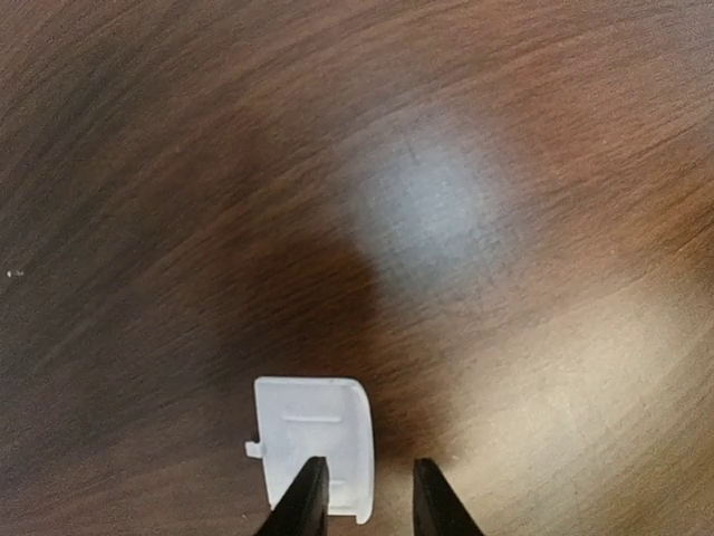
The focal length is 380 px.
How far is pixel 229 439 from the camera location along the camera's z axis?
0.112 m

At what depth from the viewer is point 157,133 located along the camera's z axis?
107 millimetres

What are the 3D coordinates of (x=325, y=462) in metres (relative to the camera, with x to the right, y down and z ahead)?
(-0.011, 0.048, 0.090)

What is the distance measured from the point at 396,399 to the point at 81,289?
0.118 meters

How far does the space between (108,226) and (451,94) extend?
12.2 cm

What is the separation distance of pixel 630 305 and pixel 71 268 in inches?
7.85

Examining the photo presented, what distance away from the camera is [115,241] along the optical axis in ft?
0.358

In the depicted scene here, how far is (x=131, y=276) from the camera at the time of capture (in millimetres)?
110

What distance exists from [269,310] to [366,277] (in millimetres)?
30

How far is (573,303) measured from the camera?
0.106m

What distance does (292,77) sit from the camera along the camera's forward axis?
0.342 ft

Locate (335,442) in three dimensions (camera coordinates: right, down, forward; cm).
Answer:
(-0.9, 4.9, 10.5)

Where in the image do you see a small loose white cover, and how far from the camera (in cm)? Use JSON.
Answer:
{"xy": [314, 437], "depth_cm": 10.5}

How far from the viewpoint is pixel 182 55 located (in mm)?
105

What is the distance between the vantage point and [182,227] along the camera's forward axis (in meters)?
0.108
